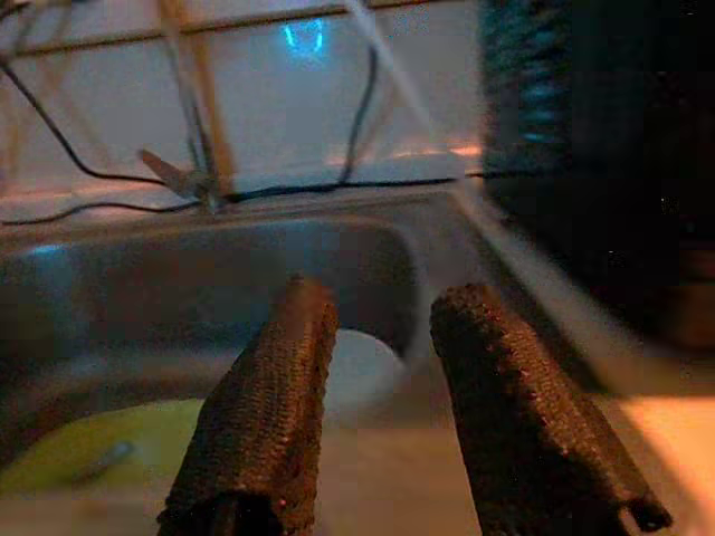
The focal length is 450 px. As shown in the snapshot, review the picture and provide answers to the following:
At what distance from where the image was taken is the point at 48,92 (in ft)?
1.55

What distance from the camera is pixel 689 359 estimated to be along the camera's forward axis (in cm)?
15.5

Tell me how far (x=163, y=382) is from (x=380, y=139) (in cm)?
33.7

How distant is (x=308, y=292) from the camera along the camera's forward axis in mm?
93

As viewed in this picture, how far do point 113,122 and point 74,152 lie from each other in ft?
0.21

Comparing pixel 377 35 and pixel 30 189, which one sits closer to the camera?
pixel 377 35

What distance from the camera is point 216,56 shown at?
450 millimetres

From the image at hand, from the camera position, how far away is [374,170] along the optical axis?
48.7 cm

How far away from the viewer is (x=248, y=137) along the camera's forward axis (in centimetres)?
48.6

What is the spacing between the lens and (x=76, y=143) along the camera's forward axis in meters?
0.50

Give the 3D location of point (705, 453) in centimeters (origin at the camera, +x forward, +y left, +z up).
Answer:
(12.1, -9.3, -5.2)

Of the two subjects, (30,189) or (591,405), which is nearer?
(591,405)

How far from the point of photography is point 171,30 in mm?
435

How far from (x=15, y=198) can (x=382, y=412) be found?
58.6 centimetres

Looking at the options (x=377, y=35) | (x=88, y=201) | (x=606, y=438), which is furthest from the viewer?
(x=88, y=201)

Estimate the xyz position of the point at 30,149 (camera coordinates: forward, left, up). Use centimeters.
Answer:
(50.0, 37.1, 12.8)

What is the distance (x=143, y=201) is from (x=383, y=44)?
1.039 feet

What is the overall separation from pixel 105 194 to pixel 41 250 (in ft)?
0.34

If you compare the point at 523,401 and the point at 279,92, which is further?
the point at 279,92

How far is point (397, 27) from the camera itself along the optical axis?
1.388ft

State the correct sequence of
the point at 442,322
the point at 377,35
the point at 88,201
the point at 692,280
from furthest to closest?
1. the point at 88,201
2. the point at 377,35
3. the point at 692,280
4. the point at 442,322

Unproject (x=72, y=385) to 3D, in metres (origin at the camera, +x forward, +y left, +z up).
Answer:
(0.459, 0.298, -0.128)

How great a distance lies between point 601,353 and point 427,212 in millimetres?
238
